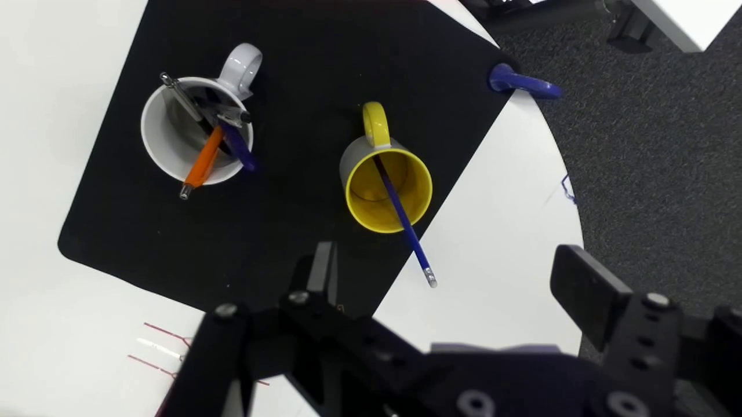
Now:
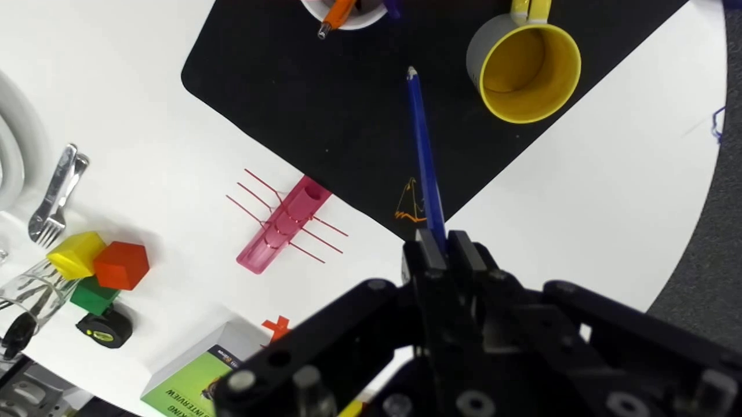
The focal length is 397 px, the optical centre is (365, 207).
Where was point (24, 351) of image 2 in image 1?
out of view
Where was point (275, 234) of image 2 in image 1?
hidden
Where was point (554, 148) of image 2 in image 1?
[442, 237]
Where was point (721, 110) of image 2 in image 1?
[566, 178]
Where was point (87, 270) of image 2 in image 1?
out of view
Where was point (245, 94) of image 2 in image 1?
[132, 250]
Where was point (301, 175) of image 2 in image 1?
[204, 314]
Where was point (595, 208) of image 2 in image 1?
[495, 281]
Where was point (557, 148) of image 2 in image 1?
[445, 236]
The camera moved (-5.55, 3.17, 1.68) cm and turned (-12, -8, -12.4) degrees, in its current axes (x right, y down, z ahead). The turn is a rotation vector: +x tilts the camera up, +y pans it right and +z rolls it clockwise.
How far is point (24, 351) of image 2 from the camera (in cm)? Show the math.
Same point in image 1: out of view, so can't triangulate
Depth by eye ≈ 77.5 cm
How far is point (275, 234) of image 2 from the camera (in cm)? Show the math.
Same point in image 1: hidden, so can't triangulate
Depth by eye ≈ 54.9 cm
